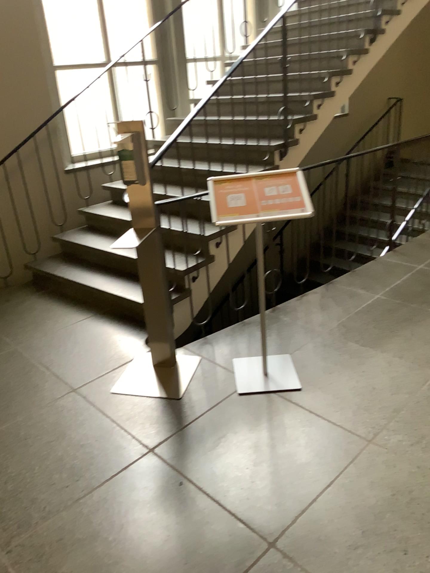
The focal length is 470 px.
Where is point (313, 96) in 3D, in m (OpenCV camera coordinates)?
(0.91, -1.69, 4.36)

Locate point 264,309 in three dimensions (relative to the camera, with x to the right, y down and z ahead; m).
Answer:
(0.35, 0.20, 3.26)

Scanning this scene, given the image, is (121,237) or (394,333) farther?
(121,237)

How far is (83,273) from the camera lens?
12.6ft

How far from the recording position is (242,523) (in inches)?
67.9

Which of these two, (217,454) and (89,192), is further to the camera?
(89,192)

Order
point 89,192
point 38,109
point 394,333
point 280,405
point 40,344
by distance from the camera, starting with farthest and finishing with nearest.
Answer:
point 89,192 > point 38,109 > point 40,344 > point 394,333 > point 280,405

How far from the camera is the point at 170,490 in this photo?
189cm

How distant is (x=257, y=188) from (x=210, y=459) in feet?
4.03

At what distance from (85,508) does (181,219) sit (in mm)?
2365

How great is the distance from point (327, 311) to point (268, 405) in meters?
1.08

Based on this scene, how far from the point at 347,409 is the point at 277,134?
8.13 ft

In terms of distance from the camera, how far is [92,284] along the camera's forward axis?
139 inches

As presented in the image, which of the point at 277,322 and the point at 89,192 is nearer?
the point at 277,322

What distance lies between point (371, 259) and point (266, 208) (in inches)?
83.8

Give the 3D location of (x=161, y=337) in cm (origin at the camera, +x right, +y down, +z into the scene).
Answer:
(-29, 32, 261)

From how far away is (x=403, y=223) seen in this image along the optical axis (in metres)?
4.08

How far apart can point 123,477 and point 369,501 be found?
3.22 ft

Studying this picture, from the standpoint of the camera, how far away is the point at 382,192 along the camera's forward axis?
3.94 meters

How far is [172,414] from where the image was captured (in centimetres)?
233

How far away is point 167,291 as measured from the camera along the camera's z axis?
9.61 feet

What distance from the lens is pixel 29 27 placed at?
400 cm

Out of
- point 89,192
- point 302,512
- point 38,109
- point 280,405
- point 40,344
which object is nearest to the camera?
point 302,512
